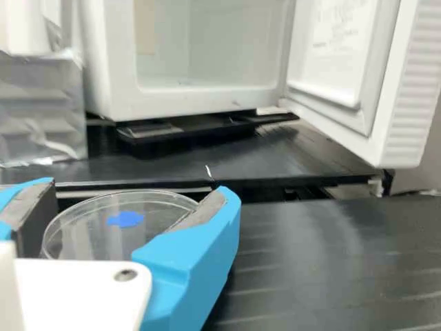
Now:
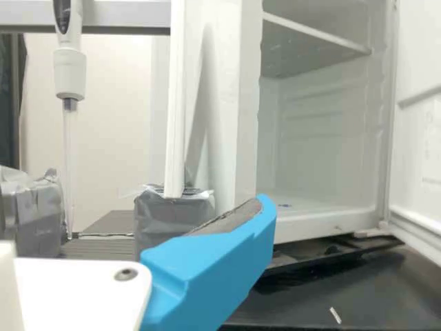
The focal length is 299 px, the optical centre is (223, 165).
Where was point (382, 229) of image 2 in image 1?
[282, 107]
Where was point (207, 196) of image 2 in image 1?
[71, 56]
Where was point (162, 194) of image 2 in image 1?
[9, 50]
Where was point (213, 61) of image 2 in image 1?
out of view
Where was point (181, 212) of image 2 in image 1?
[38, 73]
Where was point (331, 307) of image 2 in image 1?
[206, 165]
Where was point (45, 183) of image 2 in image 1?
out of view
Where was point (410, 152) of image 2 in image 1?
[307, 17]
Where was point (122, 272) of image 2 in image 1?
on the gripper
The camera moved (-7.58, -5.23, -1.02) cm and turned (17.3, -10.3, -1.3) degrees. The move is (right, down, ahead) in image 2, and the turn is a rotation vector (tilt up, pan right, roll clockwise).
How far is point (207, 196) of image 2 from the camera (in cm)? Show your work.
In image 1: (71, 56)
Lens distortion: small
Corrected for the turn = (71, 56) rotated by (-17.3, 10.3, 1.3) degrees = (142, 152)
Shift in x = 142 − 207 = -65 px
Pixels from centre = 142 − 223 = -81 px
Depth = (focal length × move right − pixels from centre × move ahead) ÷ shift = (299 × (-7.58) − (-81) × (-1.02)) ÷ (-65) = (-2266.42 − 82.62) ÷ (-65) = -2349.04 ÷ (-65) = 36.1 cm
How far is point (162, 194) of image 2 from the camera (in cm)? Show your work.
In image 1: (9, 50)
Lens distortion: small
Corrected for the turn = (9, 50) rotated by (-17.3, 10.3, 1.3) degrees = (93, 148)
Shift in x = 93 − 162 = -69 px
Pixels from centre = 93 − 223 = -130 px
Depth = (focal length × move right − pixels from centre × move ahead) ÷ shift = (299 × (-7.58) − (-130) × (-1.02)) ÷ (-69) = (-2266.42 − 132.6) ÷ (-69) = -2399.02 ÷ (-69) = 34.8 cm
